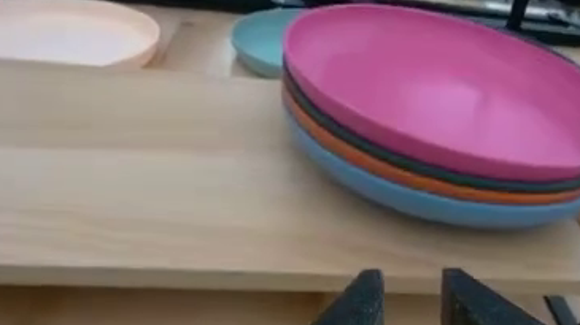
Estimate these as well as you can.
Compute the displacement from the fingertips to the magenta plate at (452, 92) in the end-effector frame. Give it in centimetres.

right 4 centimeters, then up 0 centimeters, then forward 24 centimeters

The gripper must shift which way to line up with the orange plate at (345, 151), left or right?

left

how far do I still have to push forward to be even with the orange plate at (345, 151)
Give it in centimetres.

13 centimeters

